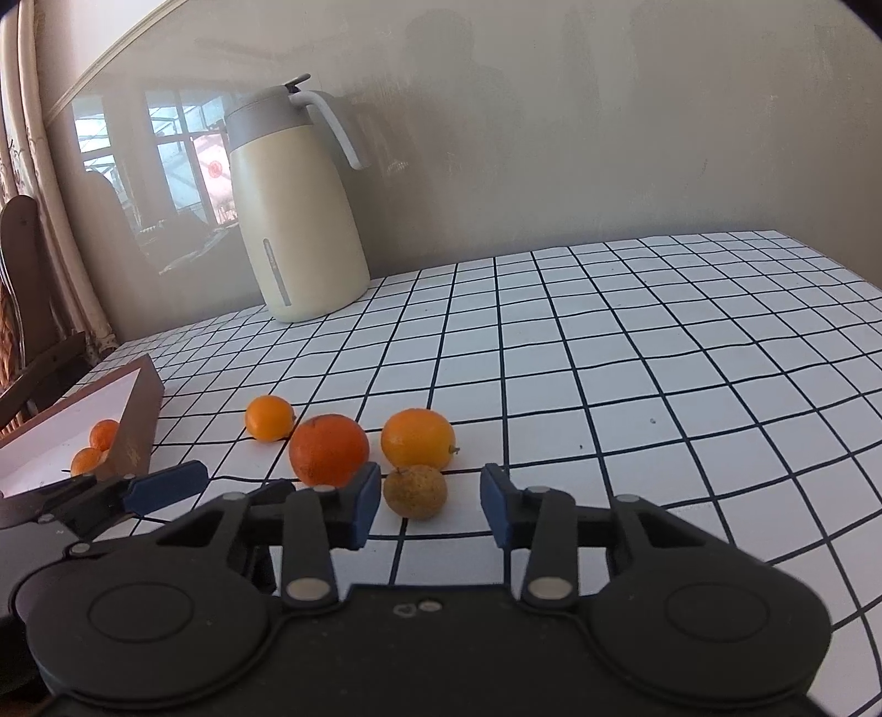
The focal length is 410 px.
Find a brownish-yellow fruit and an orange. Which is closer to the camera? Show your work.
Brownish-yellow fruit: at (414, 491), depth: about 16.9 cm
Orange: at (329, 447), depth: about 19.7 cm
Depths: 16.9 < 19.7
Closer: brownish-yellow fruit
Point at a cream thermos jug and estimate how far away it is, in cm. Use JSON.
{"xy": [292, 207], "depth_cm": 39.1}
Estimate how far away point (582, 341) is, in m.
0.28
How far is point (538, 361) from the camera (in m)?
0.27
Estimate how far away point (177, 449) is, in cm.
28.1
